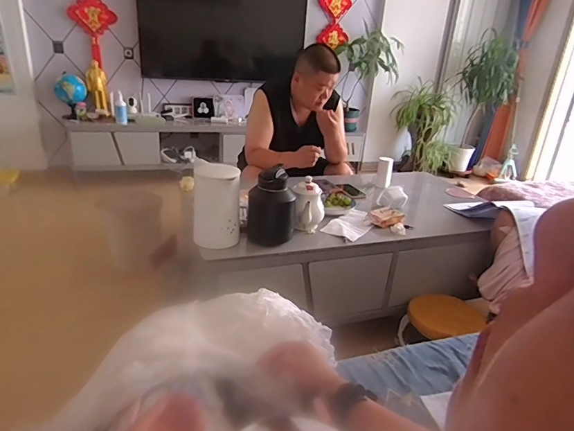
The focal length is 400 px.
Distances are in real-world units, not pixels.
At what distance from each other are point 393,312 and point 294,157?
2.562ft

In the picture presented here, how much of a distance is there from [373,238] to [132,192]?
113.9cm

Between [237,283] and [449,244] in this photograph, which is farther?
[449,244]

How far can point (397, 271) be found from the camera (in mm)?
1471

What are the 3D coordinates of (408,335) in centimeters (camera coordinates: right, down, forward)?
(44.0, 43.3, 144.5)

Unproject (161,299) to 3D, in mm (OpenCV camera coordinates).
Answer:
(-495, 332, 1582)

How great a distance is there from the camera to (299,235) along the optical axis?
136.9cm

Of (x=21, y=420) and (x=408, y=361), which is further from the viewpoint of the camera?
(x=21, y=420)

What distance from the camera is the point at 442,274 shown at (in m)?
1.490

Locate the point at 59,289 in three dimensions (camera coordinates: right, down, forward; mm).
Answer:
(-955, 309, 1681)

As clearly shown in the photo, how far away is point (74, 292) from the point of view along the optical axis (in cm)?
167.1

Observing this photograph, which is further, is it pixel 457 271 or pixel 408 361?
pixel 457 271

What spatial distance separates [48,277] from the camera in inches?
67.92

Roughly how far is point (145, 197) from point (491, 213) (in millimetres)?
1488

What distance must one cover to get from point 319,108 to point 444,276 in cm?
93.0

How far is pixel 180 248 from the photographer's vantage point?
1.651 metres

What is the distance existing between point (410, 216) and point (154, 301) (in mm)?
1164

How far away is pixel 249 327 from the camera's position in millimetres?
754

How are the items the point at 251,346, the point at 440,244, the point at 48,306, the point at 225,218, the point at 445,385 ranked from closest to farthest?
the point at 251,346 < the point at 445,385 < the point at 225,218 < the point at 440,244 < the point at 48,306

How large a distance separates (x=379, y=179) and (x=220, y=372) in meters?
1.420

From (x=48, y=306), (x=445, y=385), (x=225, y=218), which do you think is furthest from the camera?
(x=48, y=306)

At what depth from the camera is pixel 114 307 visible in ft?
5.364

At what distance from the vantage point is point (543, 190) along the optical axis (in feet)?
6.719
